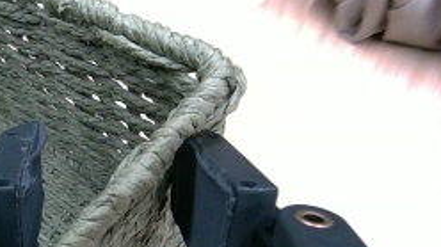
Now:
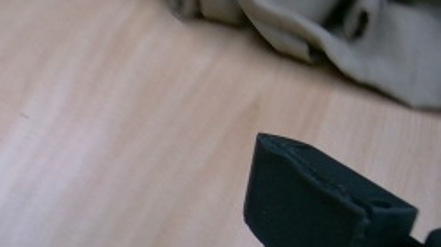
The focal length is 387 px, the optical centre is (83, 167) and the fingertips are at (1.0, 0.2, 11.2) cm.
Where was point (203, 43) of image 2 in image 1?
[389, 70]
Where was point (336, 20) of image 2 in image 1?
out of view
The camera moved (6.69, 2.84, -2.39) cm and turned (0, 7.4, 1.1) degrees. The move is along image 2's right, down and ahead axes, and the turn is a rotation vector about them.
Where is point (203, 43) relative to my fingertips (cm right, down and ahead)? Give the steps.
Same point in image 1: (389, 70)
Lens distortion: small
Corrected for the turn = (389, 70) rotated by (0, -7.4, -1.1) degrees = (313, 73)
Disparity in x = 313 - 203 = 110 px
Pixels from centre = 313 - 83 = 230 px
Depth = (focal length · move right - pixels from centre · move ahead) / disparity = (387 · 6.69 - 230 · (-2.39)) / 110 = (2589.03 - (-549.7)) / 110 = 3138.73 / 110 = 28.5 cm
Right of the camera = (x - centre x) · depth / focal length = (203 - 83) · 28.5 / 387 = 8.8 cm
Down from the camera = (y - centre y) · depth / focal length = (43 - 167) · 28.5 / 387 = -9.1 cm
From the fingertips = (right, down, depth) - fingertips = (8.8, -9.1, 28.5) - (1.0, 0.2, 11.2) = (7.8, -9.3, 17.3) cm
Would closing now pinch that exact spot? no
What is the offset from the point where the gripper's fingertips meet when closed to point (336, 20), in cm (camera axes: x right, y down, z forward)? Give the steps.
Same point in image 1: out of view, so can't triangulate
Depth ≈ 25.5 cm
Right of the camera ≈ 16.9 cm
Down from the camera ≈ -9.8 cm
From the fingertips = (right, down, depth) - fingertips = (16.9, -9.8, 25.5) - (1.0, 0.2, 11.2) = (15.9, -10.0, 14.3) cm
Would closing now pinch that exact spot? no
